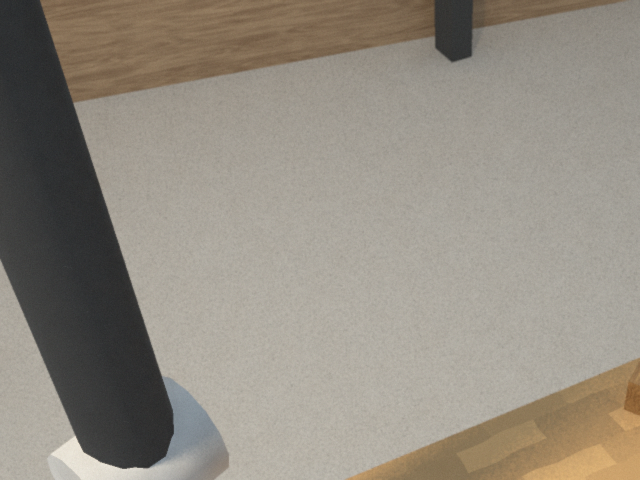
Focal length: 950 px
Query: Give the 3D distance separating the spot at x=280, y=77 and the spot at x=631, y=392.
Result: 7.5 ft
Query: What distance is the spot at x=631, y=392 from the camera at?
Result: 2.2 ft
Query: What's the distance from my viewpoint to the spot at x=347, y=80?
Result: 9.2 ft
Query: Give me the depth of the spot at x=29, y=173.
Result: 1.1 ft
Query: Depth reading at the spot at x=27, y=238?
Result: 1.2 ft
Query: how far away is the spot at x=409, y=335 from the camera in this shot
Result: 6.5 ft
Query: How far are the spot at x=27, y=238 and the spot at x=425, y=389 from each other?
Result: 5.2 ft
